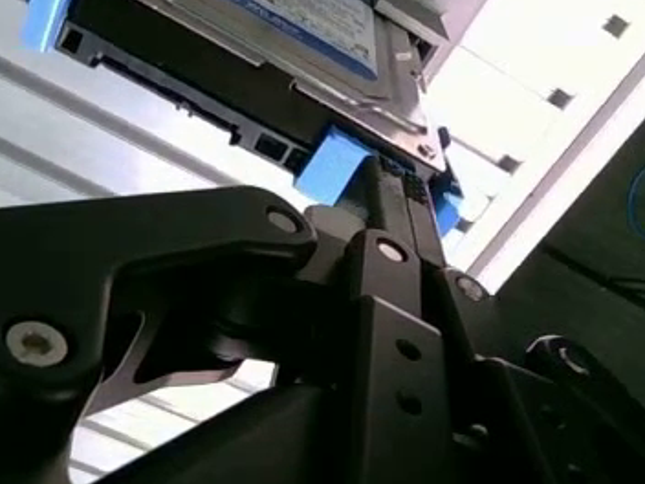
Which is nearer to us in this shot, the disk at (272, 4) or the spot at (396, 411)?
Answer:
spot at (396, 411)
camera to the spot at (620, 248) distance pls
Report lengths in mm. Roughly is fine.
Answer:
1305
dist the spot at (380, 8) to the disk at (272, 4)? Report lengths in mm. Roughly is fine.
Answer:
74
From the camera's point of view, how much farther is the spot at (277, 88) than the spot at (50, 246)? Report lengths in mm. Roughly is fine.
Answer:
91
